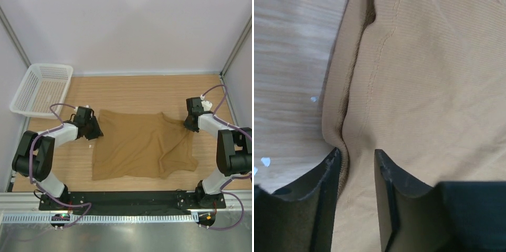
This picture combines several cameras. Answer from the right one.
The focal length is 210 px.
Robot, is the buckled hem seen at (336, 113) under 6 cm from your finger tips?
yes
